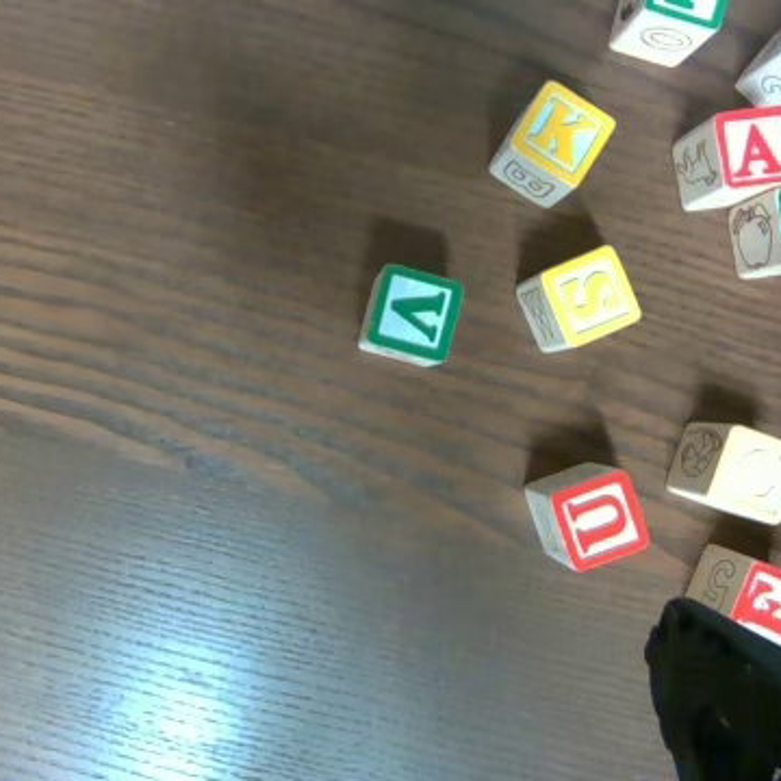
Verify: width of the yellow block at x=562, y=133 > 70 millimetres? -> No
